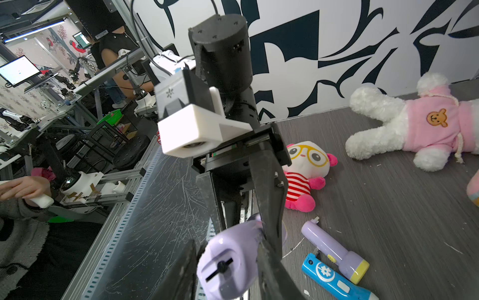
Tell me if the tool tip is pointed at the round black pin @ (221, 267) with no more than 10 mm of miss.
no

